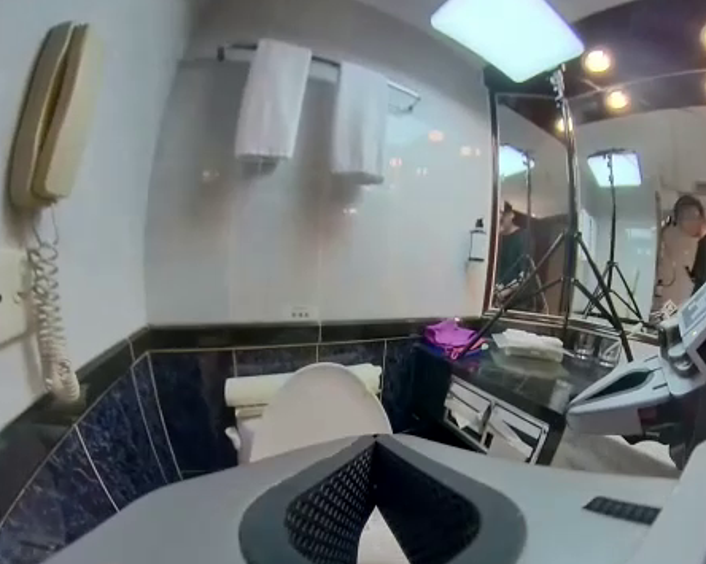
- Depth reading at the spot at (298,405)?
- approx. 47.1 centimetres
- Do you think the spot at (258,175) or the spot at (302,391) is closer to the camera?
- the spot at (302,391)
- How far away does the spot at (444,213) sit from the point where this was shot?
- approx. 82.8 centimetres
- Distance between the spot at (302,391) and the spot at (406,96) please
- approx. 94.9 centimetres
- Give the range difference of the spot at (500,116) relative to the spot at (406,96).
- approx. 22.1 centimetres
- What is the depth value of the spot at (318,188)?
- approx. 65.8 centimetres
